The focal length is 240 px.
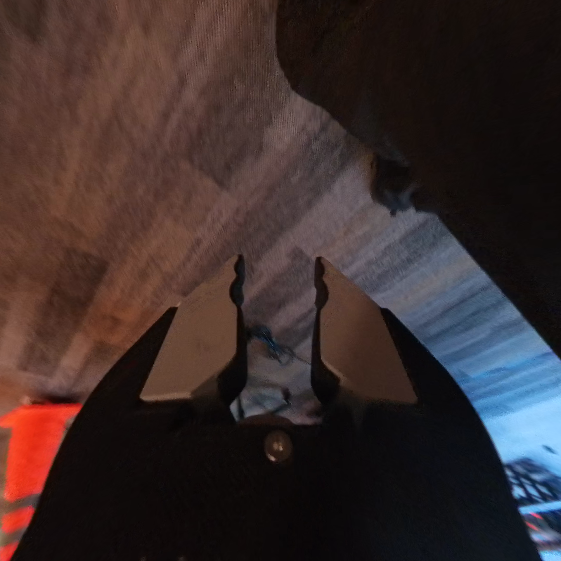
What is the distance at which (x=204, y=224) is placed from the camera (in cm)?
83.2

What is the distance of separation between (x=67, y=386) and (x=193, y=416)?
1.925 meters

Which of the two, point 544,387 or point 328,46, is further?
point 544,387

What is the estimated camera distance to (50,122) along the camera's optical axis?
0.615 metres

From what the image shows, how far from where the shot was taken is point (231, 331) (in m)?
0.082

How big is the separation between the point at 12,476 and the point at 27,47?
190.3 centimetres

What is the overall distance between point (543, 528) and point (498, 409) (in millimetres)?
2372

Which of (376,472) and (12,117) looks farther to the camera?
(12,117)

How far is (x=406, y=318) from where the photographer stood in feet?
4.070

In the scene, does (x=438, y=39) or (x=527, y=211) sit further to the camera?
(x=438, y=39)

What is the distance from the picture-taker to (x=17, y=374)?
1298 mm

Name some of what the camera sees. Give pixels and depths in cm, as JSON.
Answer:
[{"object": "large dark mass", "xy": [440, 91], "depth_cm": 16.7}]

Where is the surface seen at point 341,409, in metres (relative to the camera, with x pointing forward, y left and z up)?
(0.060, -0.016, -0.033)

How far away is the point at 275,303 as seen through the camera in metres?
1.104

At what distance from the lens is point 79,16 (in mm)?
504

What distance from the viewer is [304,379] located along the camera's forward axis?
5.180ft

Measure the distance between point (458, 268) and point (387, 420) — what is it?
1.257 meters

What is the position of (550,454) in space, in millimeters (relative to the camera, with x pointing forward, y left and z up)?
(3107, -3562, -2293)
